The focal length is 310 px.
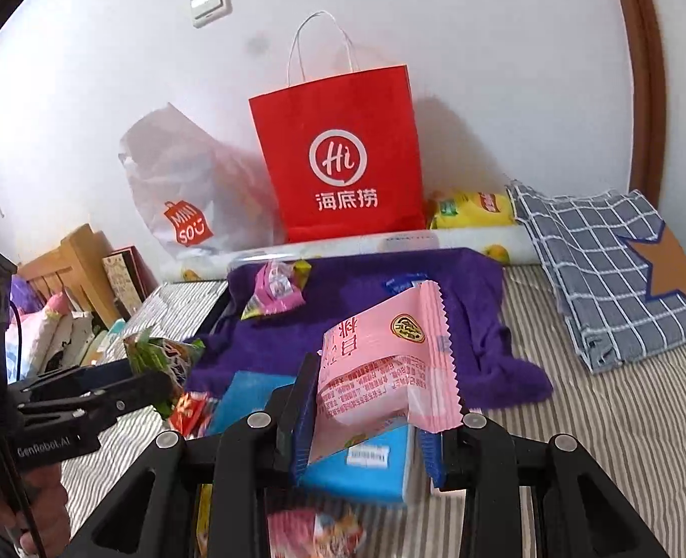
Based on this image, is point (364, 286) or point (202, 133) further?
point (202, 133)

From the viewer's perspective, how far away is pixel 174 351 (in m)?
0.176

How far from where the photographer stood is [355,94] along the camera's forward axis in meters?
0.348

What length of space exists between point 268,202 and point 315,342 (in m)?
0.295

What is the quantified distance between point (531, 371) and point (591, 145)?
476 mm

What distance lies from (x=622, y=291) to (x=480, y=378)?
23.0 cm

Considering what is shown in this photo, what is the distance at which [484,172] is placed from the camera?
0.489m

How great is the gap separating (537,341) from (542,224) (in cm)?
14.6

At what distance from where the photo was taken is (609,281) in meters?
0.268

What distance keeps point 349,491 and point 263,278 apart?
0.254 m

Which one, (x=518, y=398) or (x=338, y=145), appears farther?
(x=338, y=145)

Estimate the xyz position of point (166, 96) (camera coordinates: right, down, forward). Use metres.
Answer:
(-0.389, -0.391, 0.503)

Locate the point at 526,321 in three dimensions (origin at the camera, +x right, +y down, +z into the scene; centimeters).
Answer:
(20.5, 4.8, 30.2)

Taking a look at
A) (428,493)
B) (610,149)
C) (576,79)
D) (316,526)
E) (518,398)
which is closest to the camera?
(316,526)

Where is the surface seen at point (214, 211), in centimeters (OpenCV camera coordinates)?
(-20.8, -10.8, 46.2)

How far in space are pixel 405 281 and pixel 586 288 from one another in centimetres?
21.7

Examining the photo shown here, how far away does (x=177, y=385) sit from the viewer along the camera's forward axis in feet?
0.536

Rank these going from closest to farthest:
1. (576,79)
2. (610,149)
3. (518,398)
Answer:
(518,398) → (576,79) → (610,149)

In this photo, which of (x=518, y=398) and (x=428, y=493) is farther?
(x=518, y=398)

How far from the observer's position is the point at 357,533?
0.140m

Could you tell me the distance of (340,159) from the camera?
16.20 inches

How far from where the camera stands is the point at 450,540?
0.148 metres

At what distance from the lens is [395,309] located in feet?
0.339
